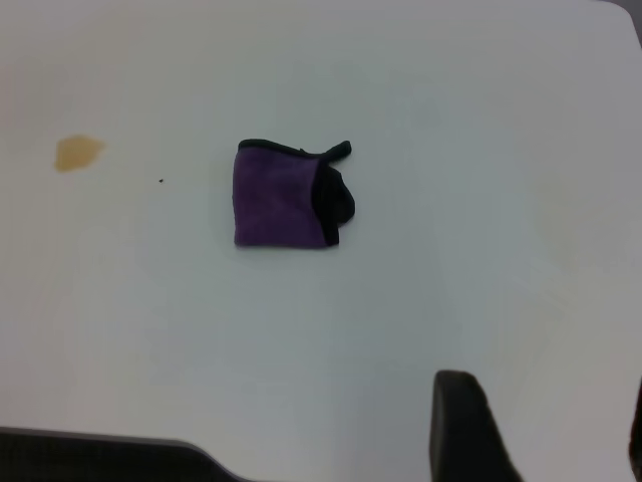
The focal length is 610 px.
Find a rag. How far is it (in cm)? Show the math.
Pixel: (286, 196)
Edges: (233, 192), (351, 195)
Size in the image = √((351 − 233)² + (195 − 192)²) = 118 px
Physical size ≈ 11.1 cm
Depth = focal length × physical size ÷ size in the image = 610 × 11.1 ÷ 118 = 57.4 cm
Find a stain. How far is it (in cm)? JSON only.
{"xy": [77, 153], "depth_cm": 60.7}
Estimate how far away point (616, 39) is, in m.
0.725
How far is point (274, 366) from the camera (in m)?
0.497
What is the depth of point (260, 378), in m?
0.491
